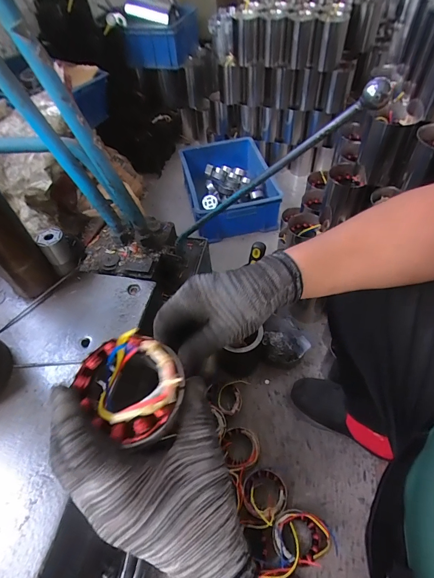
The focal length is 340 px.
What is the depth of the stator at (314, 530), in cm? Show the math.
Edges: (272, 538), (332, 538)
Real span: about 11.3 cm
Span in the image = 332 - 272 = 60 px
Distance = focal length * real span / span in the image = 340 * 11.3 / 60 = 64.0 cm
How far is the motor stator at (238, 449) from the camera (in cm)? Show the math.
Edges: (240, 427), (240, 471)
Real span: about 9.7 cm
Span in the image = 471 - 427 = 44 px
Distance = focal length * real span / span in the image = 340 * 9.7 / 44 = 75.0 cm
